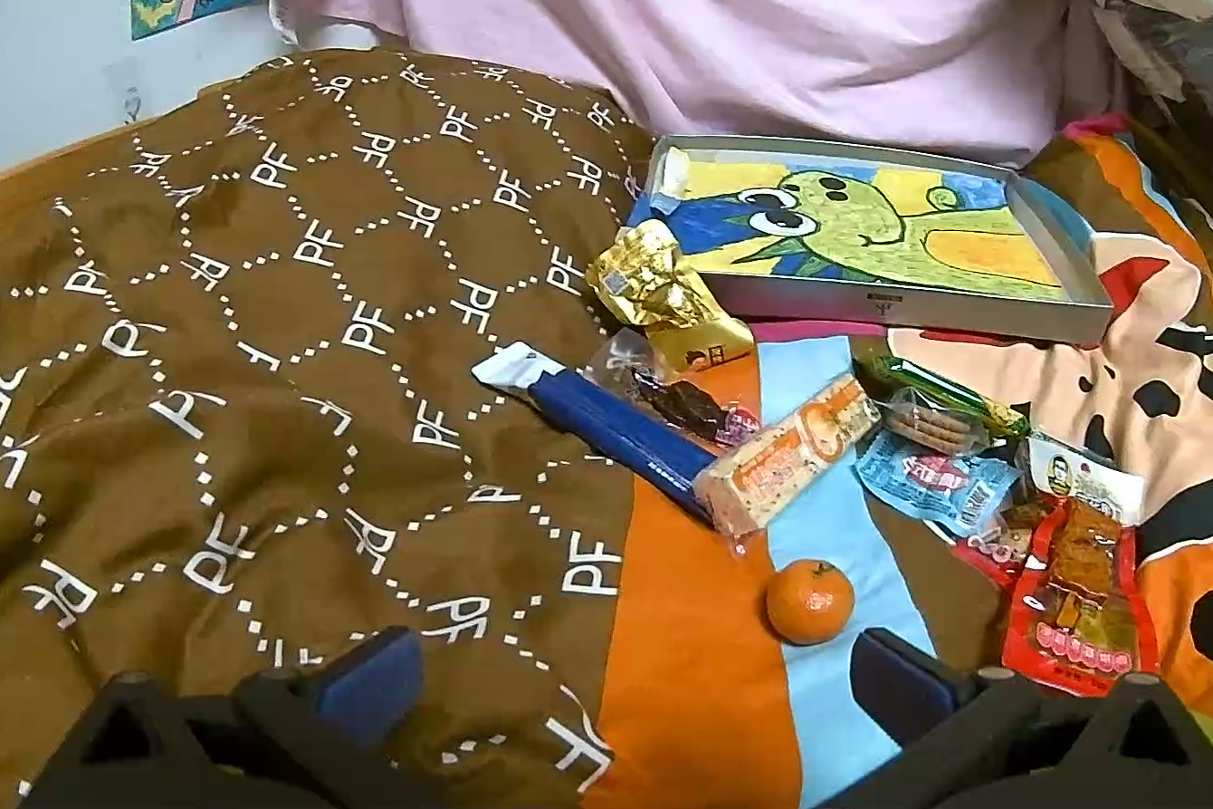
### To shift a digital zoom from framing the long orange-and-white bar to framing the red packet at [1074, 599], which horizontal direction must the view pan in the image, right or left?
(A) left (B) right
(B)

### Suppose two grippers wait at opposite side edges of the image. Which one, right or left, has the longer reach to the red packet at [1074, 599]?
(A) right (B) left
(B)

